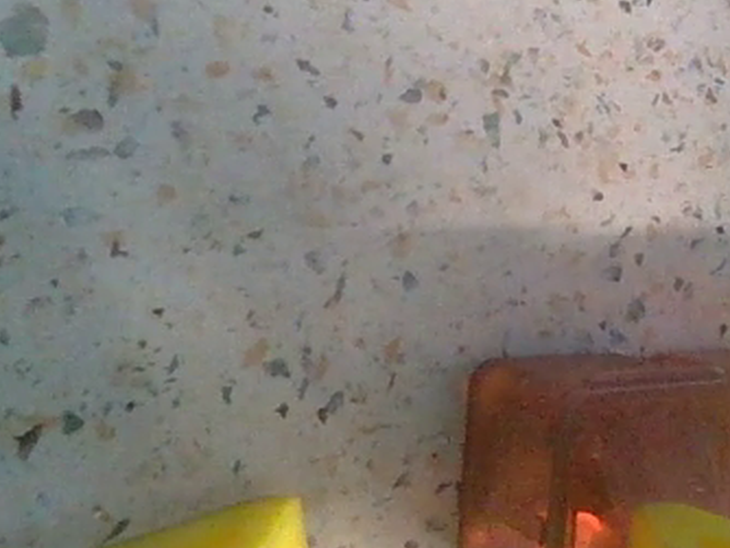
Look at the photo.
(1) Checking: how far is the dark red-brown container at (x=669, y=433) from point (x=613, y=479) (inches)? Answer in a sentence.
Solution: In the real scene, the dark red-brown container at (x=669, y=433) and point (x=613, y=479) are separated by 0.4 inches, point to point.
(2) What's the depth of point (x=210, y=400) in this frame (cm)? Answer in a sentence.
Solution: Point (x=210, y=400) lies at roughly 9.5 centimeters from the camera.
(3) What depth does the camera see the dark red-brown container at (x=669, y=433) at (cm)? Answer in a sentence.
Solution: Measured from the camera, the dark red-brown container at (x=669, y=433) is 9.6 centimeters away.
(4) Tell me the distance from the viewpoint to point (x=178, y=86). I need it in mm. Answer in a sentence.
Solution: The depth of point (x=178, y=86) is 91 millimeters.
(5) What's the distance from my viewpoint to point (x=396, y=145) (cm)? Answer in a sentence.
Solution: The distance between the lens and point (x=396, y=145) is 10.2 centimeters.
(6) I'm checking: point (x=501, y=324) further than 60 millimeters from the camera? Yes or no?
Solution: yes
